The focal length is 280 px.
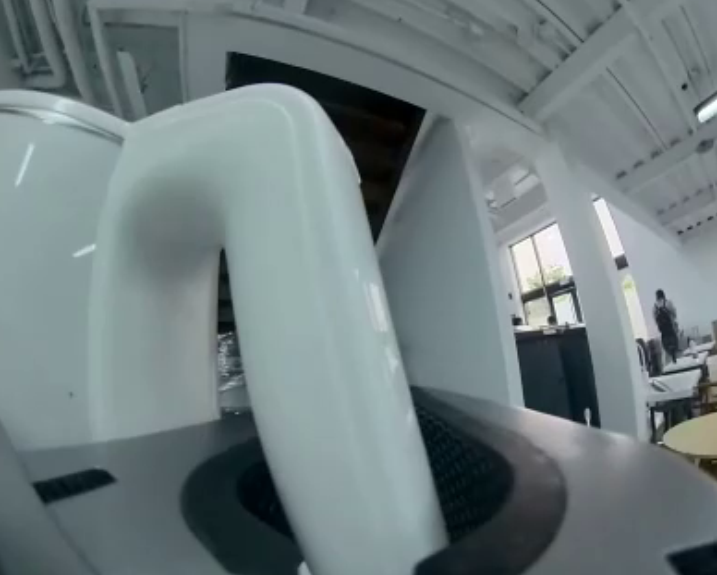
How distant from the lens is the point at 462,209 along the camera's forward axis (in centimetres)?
147.9

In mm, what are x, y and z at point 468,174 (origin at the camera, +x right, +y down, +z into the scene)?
(630, -643, 1445)

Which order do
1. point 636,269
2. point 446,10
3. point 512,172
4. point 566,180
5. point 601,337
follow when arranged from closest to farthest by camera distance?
1. point 446,10
2. point 601,337
3. point 566,180
4. point 636,269
5. point 512,172

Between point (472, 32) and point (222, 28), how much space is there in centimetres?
139.3

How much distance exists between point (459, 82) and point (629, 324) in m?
1.876

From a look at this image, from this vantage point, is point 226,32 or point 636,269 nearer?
point 226,32

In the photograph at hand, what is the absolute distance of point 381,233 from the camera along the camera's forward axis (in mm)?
2414

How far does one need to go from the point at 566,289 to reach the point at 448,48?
22.663 ft

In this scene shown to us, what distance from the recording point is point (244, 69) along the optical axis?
1320 millimetres

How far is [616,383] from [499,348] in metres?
0.993

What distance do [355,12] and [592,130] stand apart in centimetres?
223.7

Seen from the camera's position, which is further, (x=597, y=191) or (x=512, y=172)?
(x=512, y=172)

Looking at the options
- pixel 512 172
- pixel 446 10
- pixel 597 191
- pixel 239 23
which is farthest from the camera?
pixel 512 172

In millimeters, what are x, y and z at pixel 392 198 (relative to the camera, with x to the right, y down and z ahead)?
(267, -698, 2108)

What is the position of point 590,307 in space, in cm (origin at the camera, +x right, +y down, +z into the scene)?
(151.6, 16.4, 150.1)

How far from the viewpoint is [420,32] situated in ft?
4.106

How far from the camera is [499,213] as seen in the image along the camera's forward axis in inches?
276.88

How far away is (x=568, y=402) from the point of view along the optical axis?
1466 mm

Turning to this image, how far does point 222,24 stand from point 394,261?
1.914 meters

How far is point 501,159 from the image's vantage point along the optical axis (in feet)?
17.304

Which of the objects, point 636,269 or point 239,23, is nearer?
point 239,23

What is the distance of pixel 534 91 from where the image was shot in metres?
1.524

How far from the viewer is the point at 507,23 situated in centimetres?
110.6
